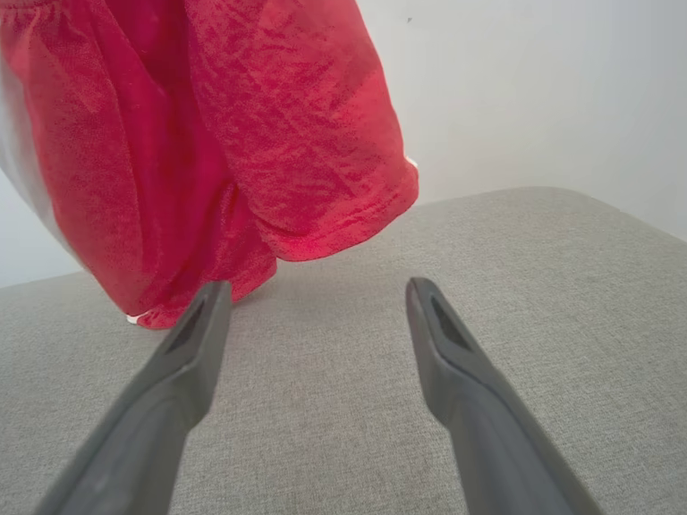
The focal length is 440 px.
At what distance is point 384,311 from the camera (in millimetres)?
319

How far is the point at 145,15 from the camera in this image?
0.675 ft

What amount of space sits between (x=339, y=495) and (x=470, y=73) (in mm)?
602

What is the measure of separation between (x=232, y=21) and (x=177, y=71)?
0.05 metres

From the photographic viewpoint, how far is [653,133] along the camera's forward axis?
0.71 m

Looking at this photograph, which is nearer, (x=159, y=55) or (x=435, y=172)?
(x=159, y=55)

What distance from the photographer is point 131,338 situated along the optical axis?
328mm

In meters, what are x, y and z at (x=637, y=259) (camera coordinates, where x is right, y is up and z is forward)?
(0.235, -0.002, 0.354)

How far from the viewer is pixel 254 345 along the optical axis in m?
0.30

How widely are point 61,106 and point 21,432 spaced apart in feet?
0.65

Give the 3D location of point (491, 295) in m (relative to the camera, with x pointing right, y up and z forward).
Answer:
(0.107, -0.028, 0.323)

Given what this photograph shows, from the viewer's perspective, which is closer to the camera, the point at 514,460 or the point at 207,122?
the point at 514,460

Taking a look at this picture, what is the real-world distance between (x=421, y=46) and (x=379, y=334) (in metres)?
0.48

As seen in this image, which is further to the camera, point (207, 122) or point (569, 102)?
point (569, 102)

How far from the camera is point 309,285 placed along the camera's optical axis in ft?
1.19

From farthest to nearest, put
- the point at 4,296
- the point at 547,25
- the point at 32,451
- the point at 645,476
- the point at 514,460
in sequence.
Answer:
the point at 547,25 > the point at 4,296 > the point at 32,451 > the point at 645,476 > the point at 514,460

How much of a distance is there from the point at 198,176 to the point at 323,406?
15.4cm

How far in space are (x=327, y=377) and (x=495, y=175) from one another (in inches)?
21.72

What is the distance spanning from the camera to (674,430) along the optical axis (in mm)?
214

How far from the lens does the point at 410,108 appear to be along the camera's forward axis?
2.120 ft

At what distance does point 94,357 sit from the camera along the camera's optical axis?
1.021 ft

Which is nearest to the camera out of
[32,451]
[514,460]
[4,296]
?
[514,460]

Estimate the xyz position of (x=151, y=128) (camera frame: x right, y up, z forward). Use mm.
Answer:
(-101, 67, 224)
